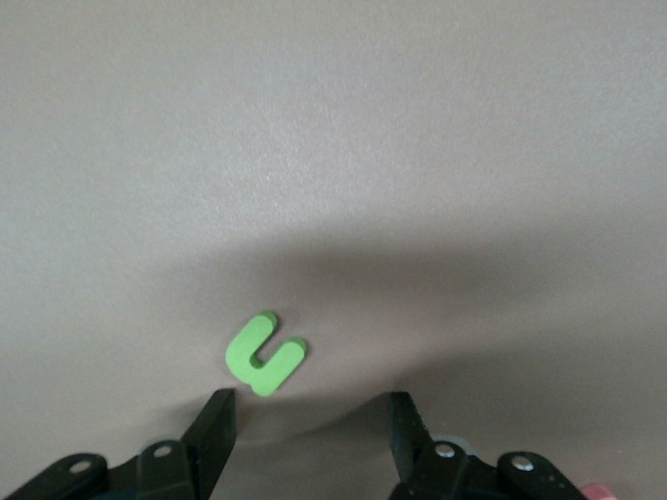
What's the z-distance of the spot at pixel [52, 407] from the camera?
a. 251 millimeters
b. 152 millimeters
b. 152 millimeters
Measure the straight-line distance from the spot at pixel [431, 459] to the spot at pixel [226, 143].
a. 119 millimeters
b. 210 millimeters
a. 119 millimeters
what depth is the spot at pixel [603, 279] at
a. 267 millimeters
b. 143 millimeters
b. 143 millimeters
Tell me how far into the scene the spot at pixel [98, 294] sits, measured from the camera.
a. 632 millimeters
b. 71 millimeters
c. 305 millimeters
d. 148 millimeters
d. 148 millimeters
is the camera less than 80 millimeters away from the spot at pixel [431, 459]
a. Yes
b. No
b. No
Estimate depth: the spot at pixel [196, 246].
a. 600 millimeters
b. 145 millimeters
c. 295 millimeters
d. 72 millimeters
b. 145 millimeters
